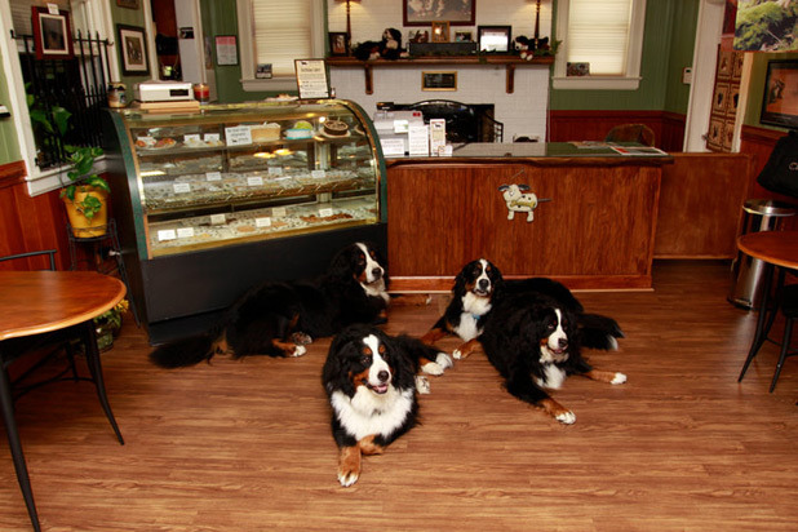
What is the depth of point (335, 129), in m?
4.637
